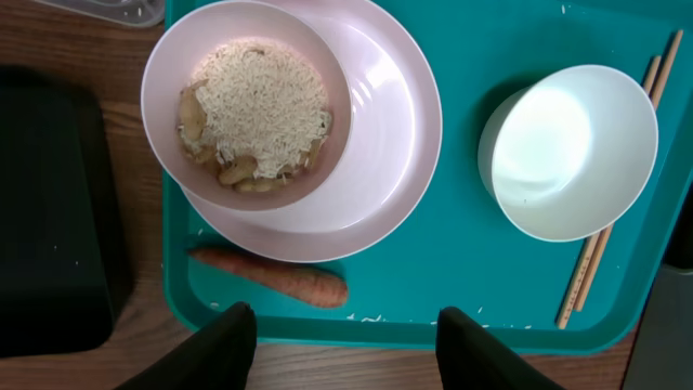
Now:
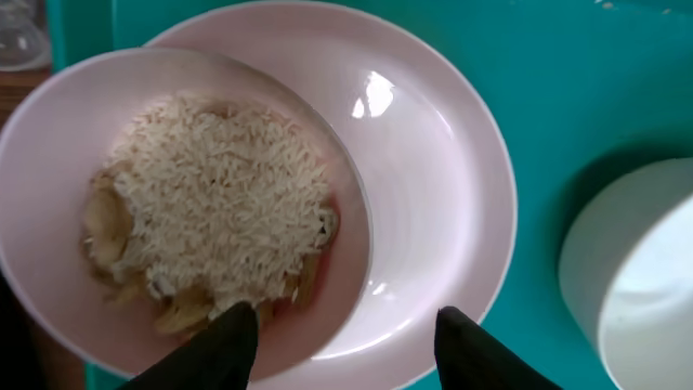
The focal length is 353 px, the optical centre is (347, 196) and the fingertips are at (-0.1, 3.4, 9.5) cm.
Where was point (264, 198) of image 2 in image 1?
[287, 103]
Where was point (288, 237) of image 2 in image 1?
[302, 128]
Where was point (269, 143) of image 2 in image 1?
[289, 70]
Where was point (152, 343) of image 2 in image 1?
[218, 189]
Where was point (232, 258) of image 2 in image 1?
[268, 138]
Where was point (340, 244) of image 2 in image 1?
[333, 133]
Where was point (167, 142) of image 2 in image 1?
[228, 68]
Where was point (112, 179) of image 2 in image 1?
[194, 91]
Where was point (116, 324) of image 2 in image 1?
[197, 175]
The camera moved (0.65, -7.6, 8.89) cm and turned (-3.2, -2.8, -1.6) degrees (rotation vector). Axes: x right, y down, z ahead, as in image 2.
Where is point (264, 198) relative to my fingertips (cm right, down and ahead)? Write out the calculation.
Match in image 1: (287, 103)
Lens distortion: small
With the camera's turn undone = (287, 103) rotated by (3.2, 2.8, 1.6) degrees = (307, 81)
Parallax in y = 81 - 198 = -117 px
Pixels from centre = 81 - 196 = -115 px
Depth = (focal length * move down - pixels from centre * move ahead) / parallax = (353 * (-7.6) - (-115) * 8.89) / (-117) = (-2682.8 - (-1022.35)) / (-117) = -1660.45 / (-117) = 14.2 cm
Right of the camera = (x - centre x) * depth / focal length = (264 - 347) * 14.2 / 353 = -3.3 cm
Down from the camera = (y - centre y) * depth / focal length = (198 - 196) * 14.2 / 353 = 0.1 cm
From the fingertips = (right, down, depth) - fingertips = (-3.3, 0.1, 14.2) - (-0.1, 3.4, 9.5) = (-3.2, -3.3, 4.7) cm
Between the fingers? no
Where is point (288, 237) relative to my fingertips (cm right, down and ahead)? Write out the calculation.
Match in image 1: (302, 128)
Lens distortion: small
With the camera's turn undone = (302, 128) rotated by (3.2, 2.8, 1.6) degrees = (321, 107)
Parallax in y = 107 - 237 = -130 px
Pixels from centre = 107 - 196 = -89 px
Depth = (focal length * move down - pixels from centre * move ahead) / parallax = (353 * (-7.6) - (-89) * 8.89) / (-130) = (-2682.8 - (-791.21)) / (-130) = -1891.59 / (-130) = 14.6 cm
Right of the camera = (x - centre x) * depth / focal length = (288 - 347) * 14.6 / 353 = -2.4 cm
Down from the camera = (y - centre y) * depth / focal length = (237 - 196) * 14.6 / 353 = 1.7 cm
From the fingertips = (right, down, depth) - fingertips = (-2.4, 1.7, 14.6) - (-0.1, 3.4, 9.5) = (-2.3, -1.7, 5.1) cm
Between the fingers? no
